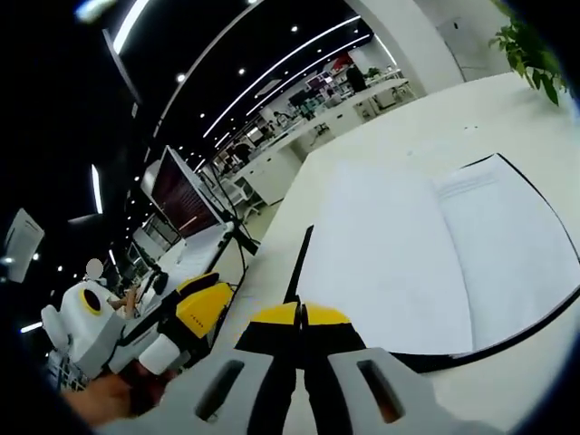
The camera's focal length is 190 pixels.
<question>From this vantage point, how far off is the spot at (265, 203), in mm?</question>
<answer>3267 millimeters</answer>
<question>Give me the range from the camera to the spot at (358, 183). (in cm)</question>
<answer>47.6 centimeters</answer>
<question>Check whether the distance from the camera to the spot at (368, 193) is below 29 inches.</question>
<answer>yes</answer>
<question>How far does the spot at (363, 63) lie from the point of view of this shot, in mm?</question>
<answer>4317 millimeters</answer>
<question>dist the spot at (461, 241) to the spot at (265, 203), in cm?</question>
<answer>319.8 centimeters</answer>
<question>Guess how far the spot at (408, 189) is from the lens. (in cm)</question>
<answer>32.9 centimeters</answer>
